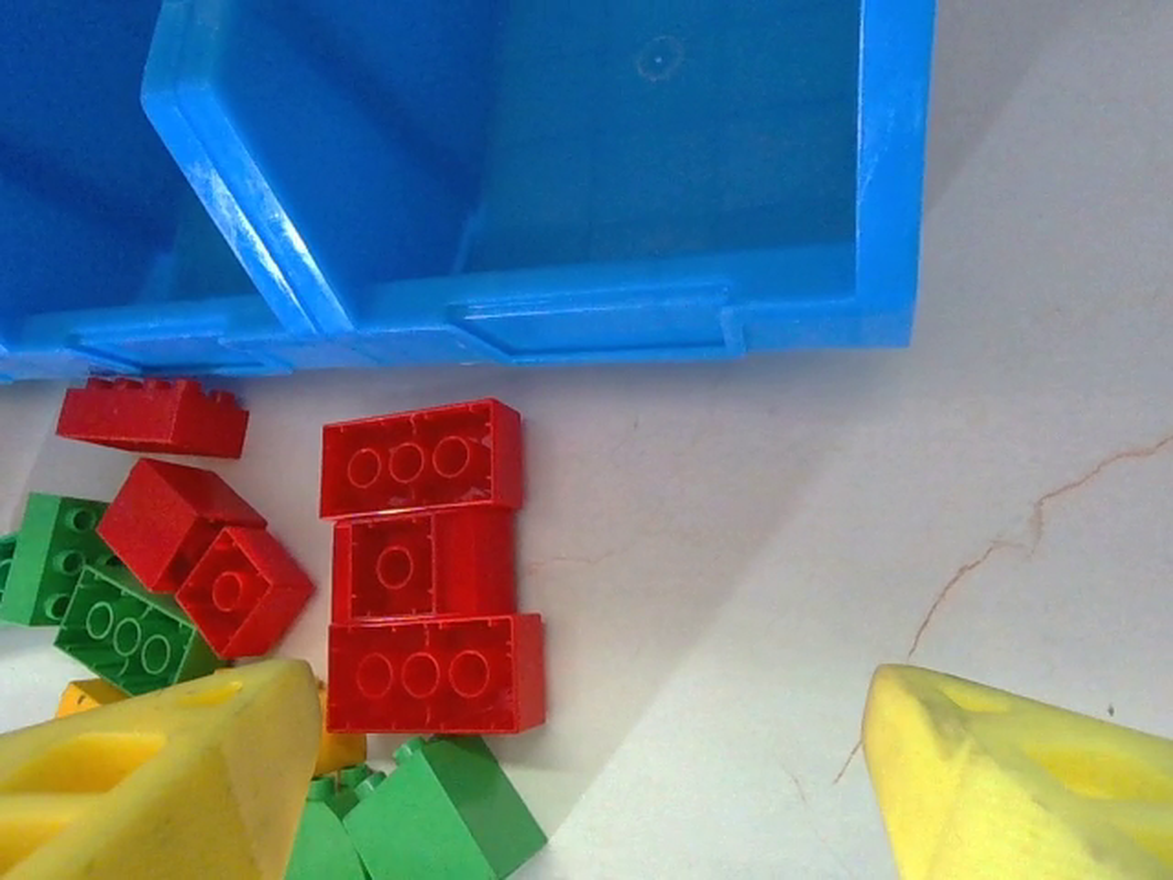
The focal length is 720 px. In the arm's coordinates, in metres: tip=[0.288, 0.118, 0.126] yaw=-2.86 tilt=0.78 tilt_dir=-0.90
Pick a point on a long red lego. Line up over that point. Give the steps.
Long red lego: pixel (437, 673)
Spot straight below the gripper: (735, 655)
Error right in the picture ≈ -0.081 m
Error up in the picture ≈ -0.007 m
Picture right, in the arm's axes = (cos(yaw), sin(yaw)) = (cos(-2.86), sin(-2.86)) = (-0.961, -0.278)
Picture up, in the arm's axes = (-sin(yaw), cos(yaw)) = (0.278, -0.961)
Move = error right × picture right + error up × picture up = -0.081 × (-0.961, -0.278) + (-0.007) × (0.278, -0.961) = (0.076, 0.029) m
Goal = tip + move = (0.288, 0.118) + (0.076, 0.029) = (0.364, 0.147) m
Length of the move = √(0.076² + 0.029²) = 0.081 m
Lined up before the move (within 0.02 m)? 0.081 ≥ 0.02, so no
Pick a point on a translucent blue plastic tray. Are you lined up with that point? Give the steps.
Translucent blue plastic tray: pixel (519, 182)
Spot straight below the gripper: (735, 655)
Error right in the picture ≈ -0.068 m
Error up in the picture ≈ 0.158 m
Picture right, in the arm's axes = (cos(yaw), sin(yaw)) = (cos(-2.86), sin(-2.86)) = (-0.961, -0.278)
Picture up, in the arm's axes = (-sin(yaw), cos(yaw)) = (0.278, -0.961)
Move = error right × picture right + error up × picture up = -0.068 × (-0.961, -0.278) + 0.158 × (0.278, -0.961) = (0.109, -0.133) m
Goal = tip + move = (0.288, 0.118) + (0.109, -0.133) = (0.397, -0.015) m
Length of the move = √(0.109² + (-0.133)²) = 0.172 m
Lined up (within 0.02 m)? 0.172 ≥ 0.02, so no
